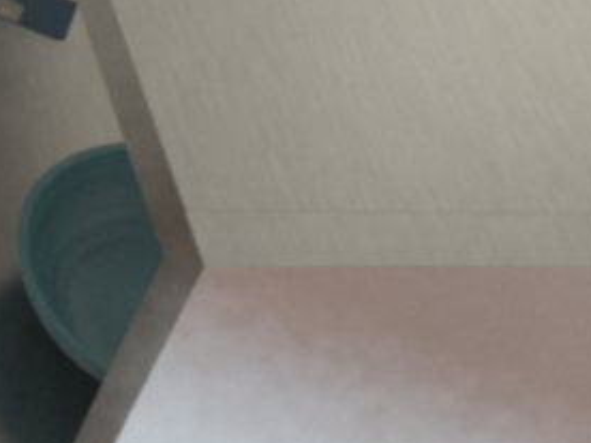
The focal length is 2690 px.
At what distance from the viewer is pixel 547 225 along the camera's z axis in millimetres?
640

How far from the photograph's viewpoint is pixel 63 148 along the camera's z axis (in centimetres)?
87.3

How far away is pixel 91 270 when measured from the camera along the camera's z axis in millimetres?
835

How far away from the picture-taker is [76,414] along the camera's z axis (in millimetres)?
800
